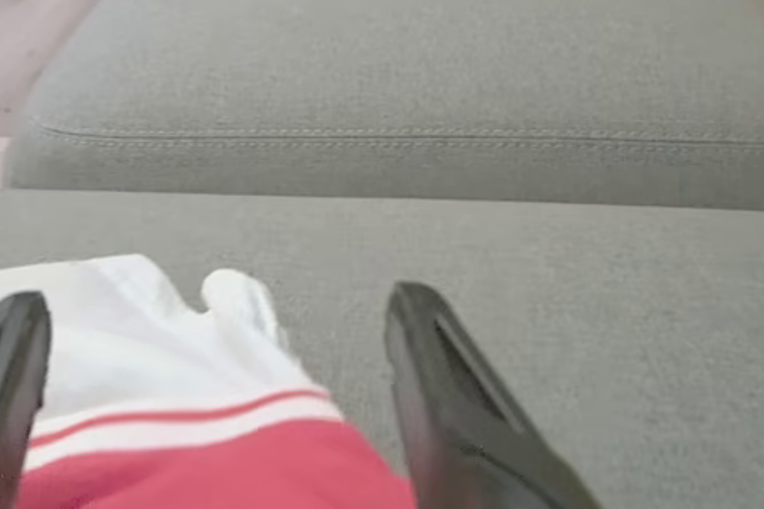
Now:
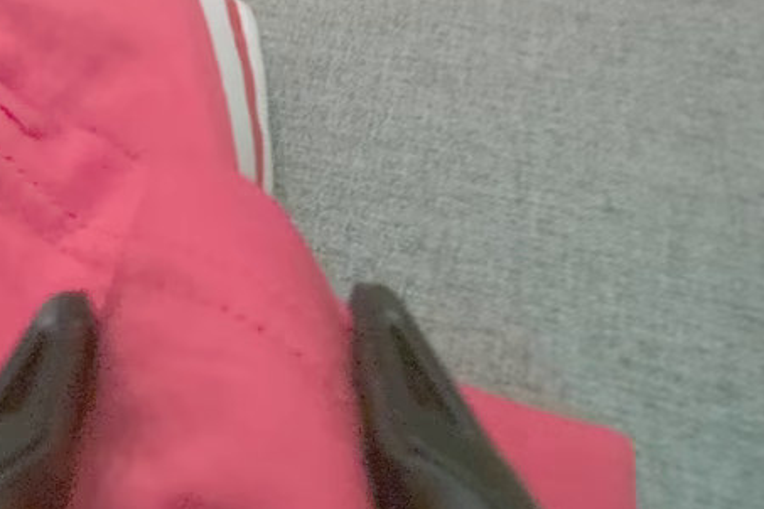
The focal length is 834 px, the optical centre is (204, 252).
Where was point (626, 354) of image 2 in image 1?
[395, 443]
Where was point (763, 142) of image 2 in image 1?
[471, 337]
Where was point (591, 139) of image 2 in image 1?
[376, 344]
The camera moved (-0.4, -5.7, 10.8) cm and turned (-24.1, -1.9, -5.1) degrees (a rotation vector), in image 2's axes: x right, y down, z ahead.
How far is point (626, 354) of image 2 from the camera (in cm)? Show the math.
In image 1: (395, 443)
Lens distortion: small
Corrected for the turn = (395, 443) rotated by (24.1, 1.9, 5.1) degrees = (421, 105)
Parallax in y = 105 - 354 = -249 px
Pixels from centre = 105 - 252 = -147 px
Depth = (focal length · move down - pixels from centre · move ahead) / parallax = (834 · (-5.7) - (-147) · 10.8) / (-249) = (-4753.8 - (-1587.6)) / (-249) = -3166.2 / (-249) = 12.7 cm
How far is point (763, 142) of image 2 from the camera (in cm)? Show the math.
In image 1: (471, 337)
Lens distortion: small
Corrected for the turn = (471, 337) rotated by (24.1, 1.9, 5.1) degrees = (521, 3)
Parallax in x = 521 - 763 = -242 px
Pixels from centre = 521 - 204 = 317 px
Depth = (focal length · move right - pixels from centre · move ahead) / parallax = (834 · (-0.4) - 317 · 10.8) / (-242) = (-333.6 - 3423.6) / (-242) = -3757.2 / (-242) = 15.5 cm
